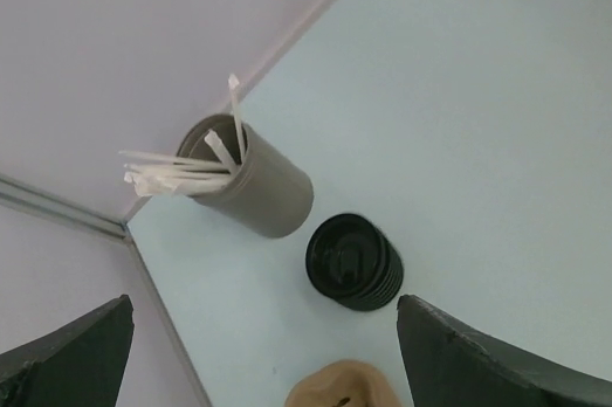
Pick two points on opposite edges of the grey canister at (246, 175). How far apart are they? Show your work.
Real size: about 17.9 cm
Endpoints: (181, 143), (310, 207)
Apparent size = sqrt((310 - 181)^2 + (207 - 143)^2) = 144 px
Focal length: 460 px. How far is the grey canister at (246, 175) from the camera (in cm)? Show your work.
Distance = focal length * real size / apparent size = 460 * 17.9 / 144 = 57.2 cm
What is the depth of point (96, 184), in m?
0.73
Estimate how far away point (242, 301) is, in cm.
61.8
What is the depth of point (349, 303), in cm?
47.5
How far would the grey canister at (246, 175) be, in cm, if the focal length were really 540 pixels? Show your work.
Distance = focal length * real size / apparent size = 540 * 17.9 / 144 = 67.1 cm
